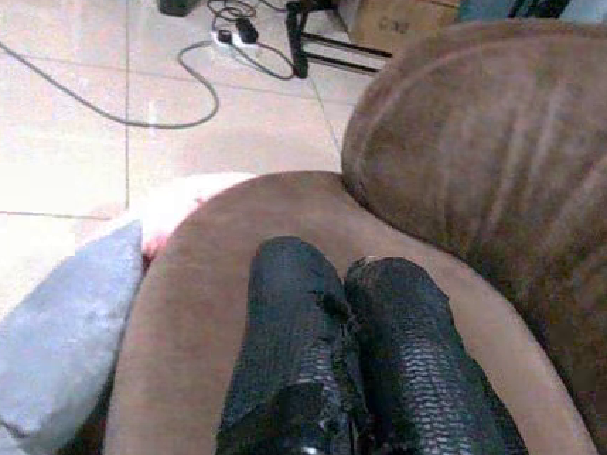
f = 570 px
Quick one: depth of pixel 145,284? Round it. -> It's roughly 63 cm from the lens.
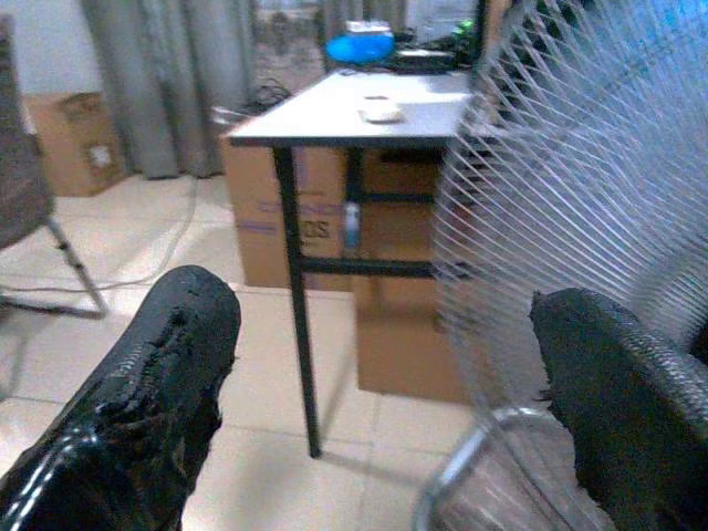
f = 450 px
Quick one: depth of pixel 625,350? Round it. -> It's roughly 7 cm from the lens.
